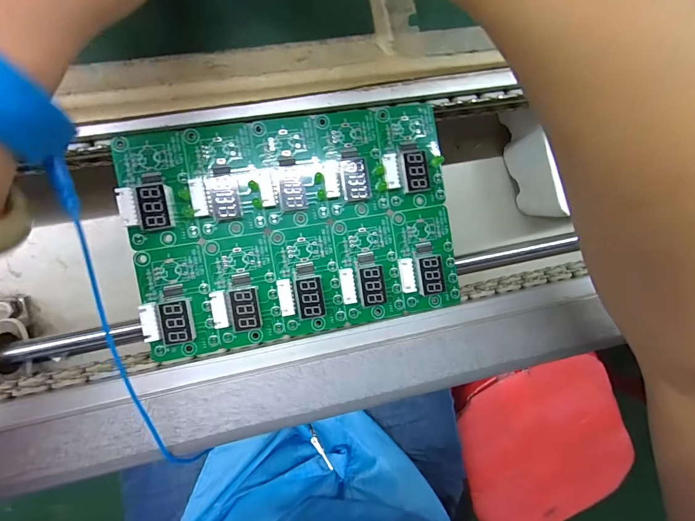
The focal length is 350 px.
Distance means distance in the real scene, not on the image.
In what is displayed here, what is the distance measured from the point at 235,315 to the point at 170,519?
0.28 metres

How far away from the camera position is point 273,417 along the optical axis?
193 mm

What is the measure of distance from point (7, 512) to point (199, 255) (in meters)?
1.16

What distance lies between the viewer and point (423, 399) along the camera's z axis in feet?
1.26

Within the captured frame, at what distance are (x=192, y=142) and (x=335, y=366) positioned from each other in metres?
0.15

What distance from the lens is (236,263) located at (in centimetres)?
19.9

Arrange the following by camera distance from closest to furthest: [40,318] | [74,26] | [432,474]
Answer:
1. [74,26]
2. [40,318]
3. [432,474]

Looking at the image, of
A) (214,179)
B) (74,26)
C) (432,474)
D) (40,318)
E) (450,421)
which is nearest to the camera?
(74,26)

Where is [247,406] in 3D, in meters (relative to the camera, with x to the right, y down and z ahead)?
(-0.055, 0.080, 0.191)

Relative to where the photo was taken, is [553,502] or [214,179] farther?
[553,502]

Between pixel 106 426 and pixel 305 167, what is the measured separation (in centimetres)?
17.3

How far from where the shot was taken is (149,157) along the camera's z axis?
0.19 m

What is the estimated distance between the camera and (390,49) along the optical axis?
196 millimetres

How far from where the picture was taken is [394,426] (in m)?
0.37

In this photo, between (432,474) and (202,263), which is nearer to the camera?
(202,263)

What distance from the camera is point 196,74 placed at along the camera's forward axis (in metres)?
0.18

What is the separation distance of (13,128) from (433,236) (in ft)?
0.62

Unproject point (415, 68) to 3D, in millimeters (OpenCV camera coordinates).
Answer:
(39, -110, 200)

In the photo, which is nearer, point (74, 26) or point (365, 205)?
point (74, 26)

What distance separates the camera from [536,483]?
1.856 ft

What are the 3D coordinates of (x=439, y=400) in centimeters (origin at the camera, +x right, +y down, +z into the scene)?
(10.6, 16.1, 40.2)

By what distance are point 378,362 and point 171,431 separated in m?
0.12

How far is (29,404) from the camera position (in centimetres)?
18.5
